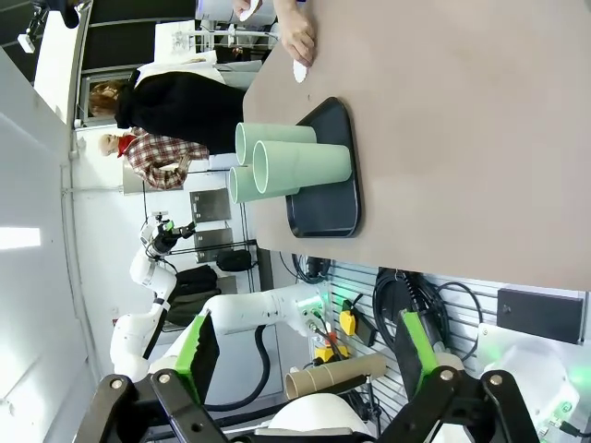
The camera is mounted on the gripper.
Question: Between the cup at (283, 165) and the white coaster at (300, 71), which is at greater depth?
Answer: The white coaster.

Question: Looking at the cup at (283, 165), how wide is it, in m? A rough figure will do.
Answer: Approx. 0.07 metres.

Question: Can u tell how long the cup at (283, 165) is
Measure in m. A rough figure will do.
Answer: Approx. 0.17 metres.

